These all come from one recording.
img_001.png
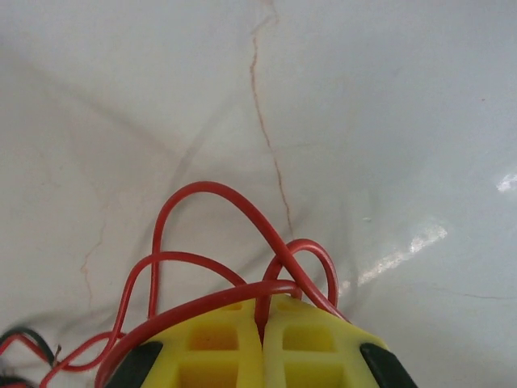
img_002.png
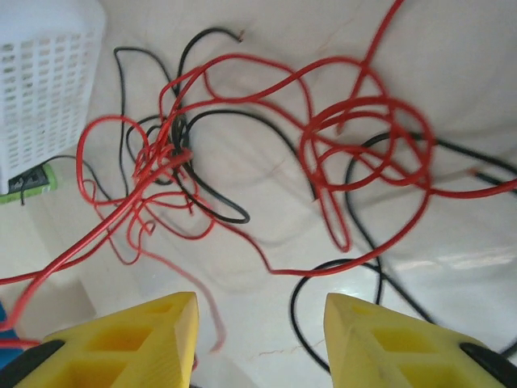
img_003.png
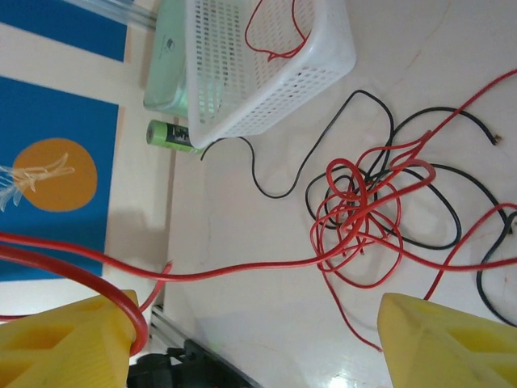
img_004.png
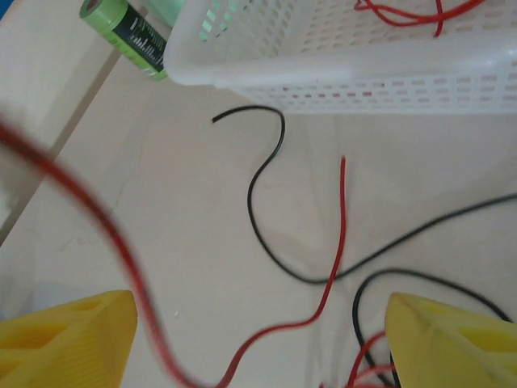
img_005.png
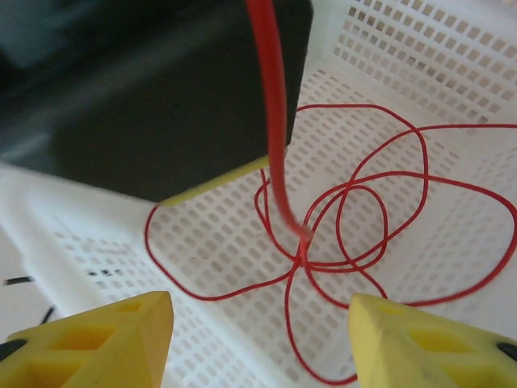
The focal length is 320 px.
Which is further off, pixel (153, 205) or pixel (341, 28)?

pixel (341, 28)

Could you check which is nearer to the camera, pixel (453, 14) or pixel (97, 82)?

pixel (97, 82)

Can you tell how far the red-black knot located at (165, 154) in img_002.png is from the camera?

roughly 0.271 m

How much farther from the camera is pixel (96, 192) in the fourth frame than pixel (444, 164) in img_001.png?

0.308 m

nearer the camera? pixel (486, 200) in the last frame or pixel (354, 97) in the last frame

pixel (486, 200) in the last frame

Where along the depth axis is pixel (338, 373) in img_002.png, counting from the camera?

roughly 0.079 m

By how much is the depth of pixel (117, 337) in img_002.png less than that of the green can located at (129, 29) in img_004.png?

0.283 m

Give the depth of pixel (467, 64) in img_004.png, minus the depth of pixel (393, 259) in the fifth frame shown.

-0.136 m

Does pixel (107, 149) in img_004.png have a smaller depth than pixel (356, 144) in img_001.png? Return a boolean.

false

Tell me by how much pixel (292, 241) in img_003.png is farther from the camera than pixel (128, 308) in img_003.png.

roughly 0.335 m

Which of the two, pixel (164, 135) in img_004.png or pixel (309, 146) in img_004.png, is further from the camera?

pixel (164, 135) in img_004.png

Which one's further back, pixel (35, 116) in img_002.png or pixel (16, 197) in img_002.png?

pixel (16, 197) in img_002.png

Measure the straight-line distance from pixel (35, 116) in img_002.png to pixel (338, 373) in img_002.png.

roughly 0.339 m

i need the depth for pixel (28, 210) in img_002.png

roughly 0.703 m

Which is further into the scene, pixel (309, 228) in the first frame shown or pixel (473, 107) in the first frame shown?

pixel (309, 228) in the first frame shown

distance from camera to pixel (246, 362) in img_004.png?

roughly 0.227 m

